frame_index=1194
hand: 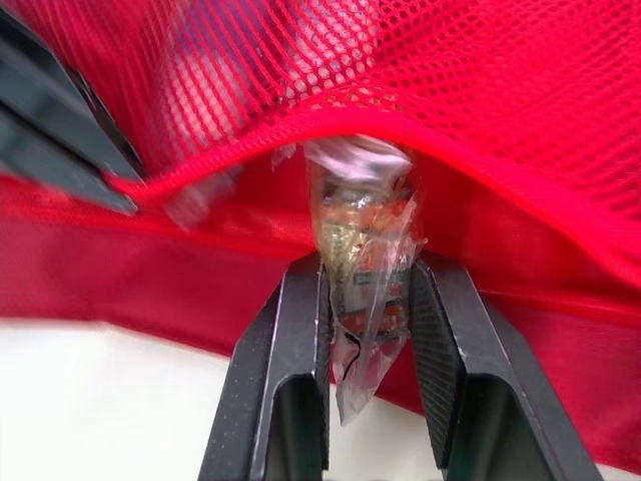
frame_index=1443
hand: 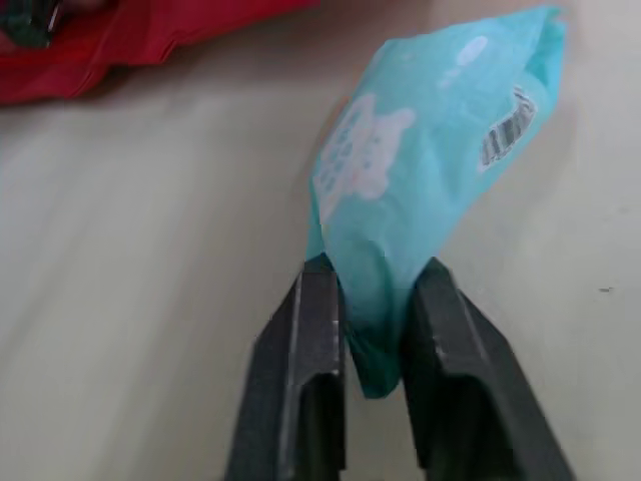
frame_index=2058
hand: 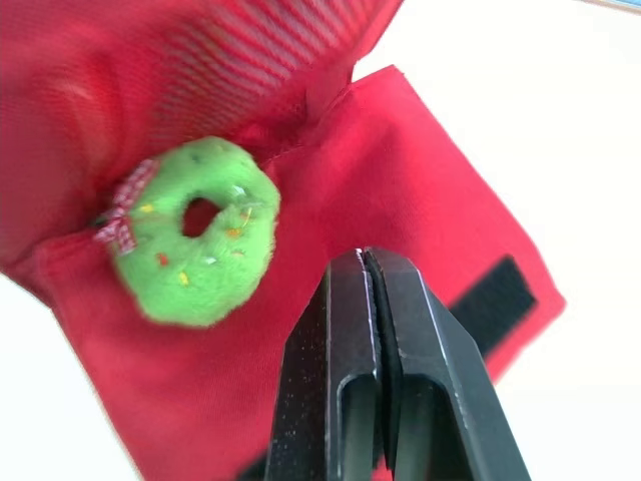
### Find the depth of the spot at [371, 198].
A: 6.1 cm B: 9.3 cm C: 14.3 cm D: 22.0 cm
C

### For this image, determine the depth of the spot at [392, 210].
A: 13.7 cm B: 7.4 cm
A

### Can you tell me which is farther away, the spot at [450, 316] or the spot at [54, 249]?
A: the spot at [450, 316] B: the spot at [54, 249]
B

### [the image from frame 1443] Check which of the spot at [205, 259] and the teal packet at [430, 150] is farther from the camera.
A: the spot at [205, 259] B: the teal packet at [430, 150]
A

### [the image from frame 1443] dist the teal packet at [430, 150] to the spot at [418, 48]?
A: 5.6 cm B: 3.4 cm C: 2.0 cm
B

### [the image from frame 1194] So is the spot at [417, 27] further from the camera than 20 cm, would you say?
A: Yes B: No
B

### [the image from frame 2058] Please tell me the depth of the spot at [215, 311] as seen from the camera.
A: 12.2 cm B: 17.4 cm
A

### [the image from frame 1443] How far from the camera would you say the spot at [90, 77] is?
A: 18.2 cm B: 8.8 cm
A

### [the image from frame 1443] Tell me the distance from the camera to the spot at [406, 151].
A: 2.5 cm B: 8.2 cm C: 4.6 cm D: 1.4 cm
B

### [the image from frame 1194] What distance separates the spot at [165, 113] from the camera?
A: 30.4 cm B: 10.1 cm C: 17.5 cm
B

